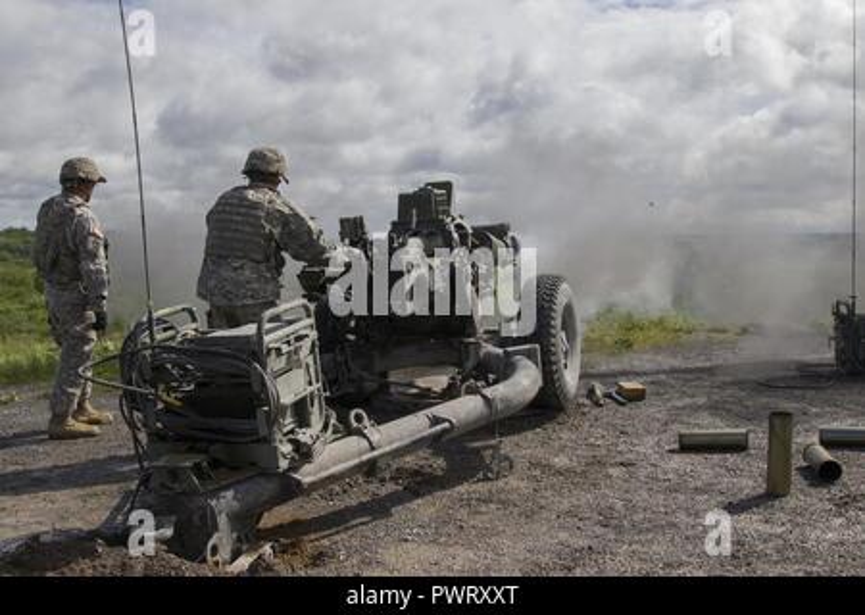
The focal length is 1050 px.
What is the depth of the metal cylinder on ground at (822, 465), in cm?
577.1
